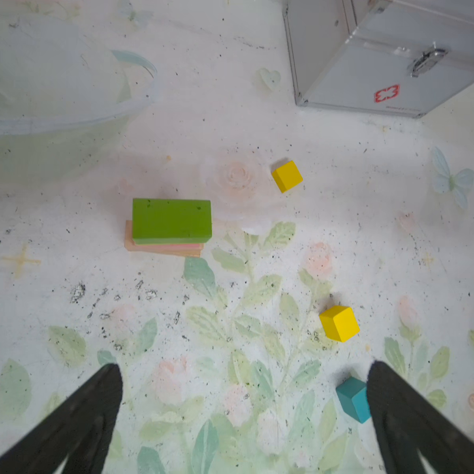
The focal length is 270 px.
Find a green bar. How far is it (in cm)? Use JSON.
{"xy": [167, 221], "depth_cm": 21.2}
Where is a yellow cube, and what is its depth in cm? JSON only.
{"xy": [338, 320], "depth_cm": 32.1}
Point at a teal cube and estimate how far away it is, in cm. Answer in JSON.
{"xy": [351, 390], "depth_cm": 31.8}
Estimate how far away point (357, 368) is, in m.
0.350
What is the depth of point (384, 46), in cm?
30.8
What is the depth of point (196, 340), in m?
0.295
